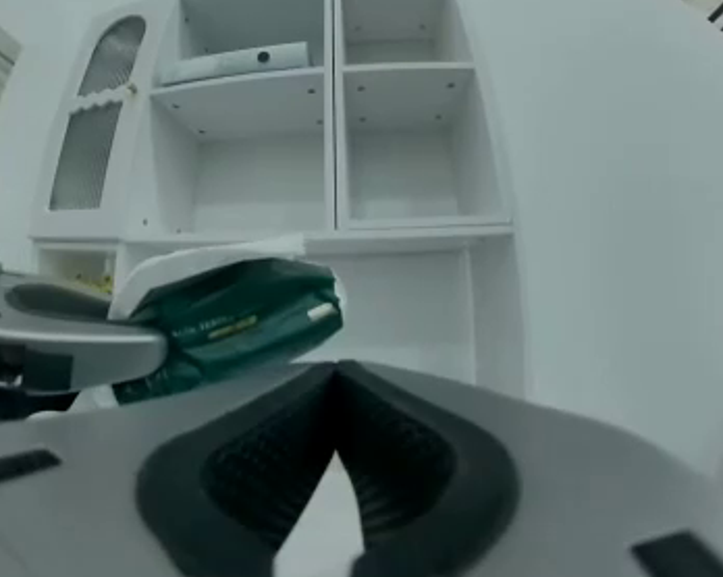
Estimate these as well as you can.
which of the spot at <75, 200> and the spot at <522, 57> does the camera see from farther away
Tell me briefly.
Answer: The spot at <522, 57>, I'd say.
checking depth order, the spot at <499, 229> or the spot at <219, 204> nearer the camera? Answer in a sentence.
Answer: It looks like the spot at <499, 229> is nearer.
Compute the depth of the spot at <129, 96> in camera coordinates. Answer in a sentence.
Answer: The camera is 470 millimetres from the spot at <129, 96>.
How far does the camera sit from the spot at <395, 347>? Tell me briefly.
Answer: Close to 723 millimetres.
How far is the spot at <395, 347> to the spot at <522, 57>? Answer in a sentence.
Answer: The distance is about 866 millimetres.
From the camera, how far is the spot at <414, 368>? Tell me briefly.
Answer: About 724 millimetres from the camera.
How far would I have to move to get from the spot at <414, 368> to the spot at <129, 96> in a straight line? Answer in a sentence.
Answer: My estimate is 867 millimetres.
